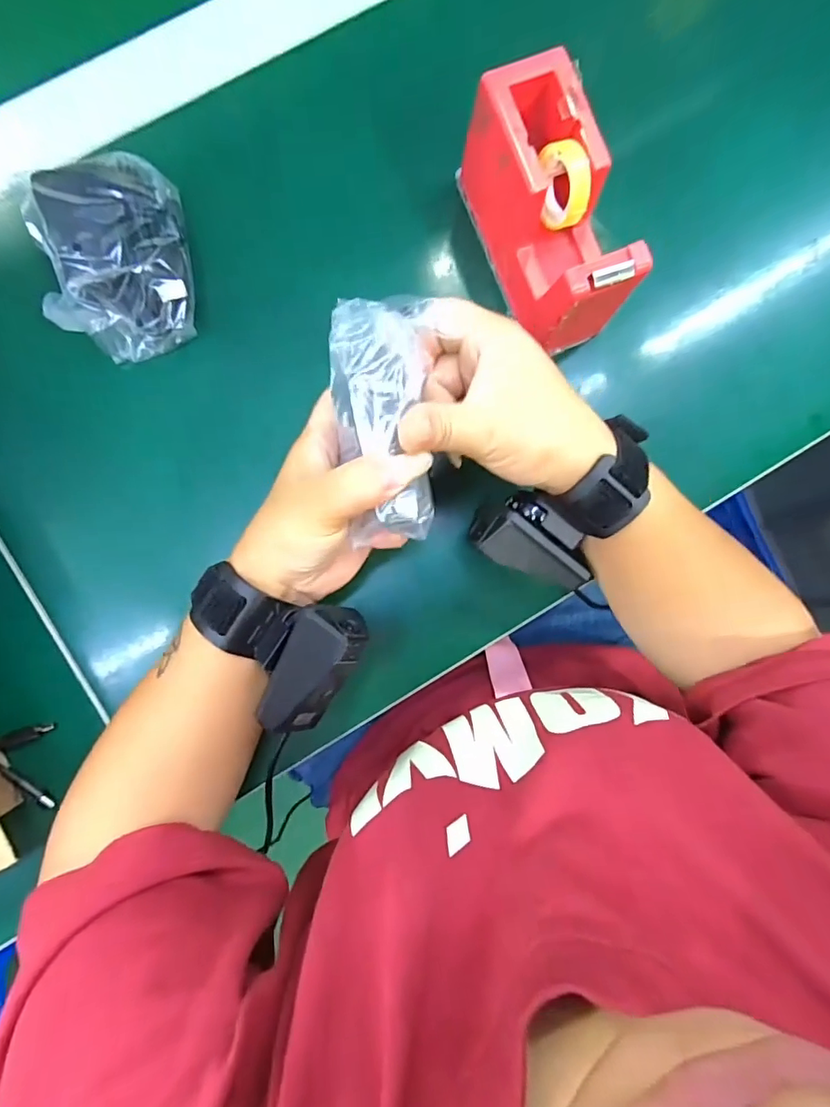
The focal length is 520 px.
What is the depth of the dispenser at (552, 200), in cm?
29.8
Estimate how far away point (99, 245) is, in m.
0.289
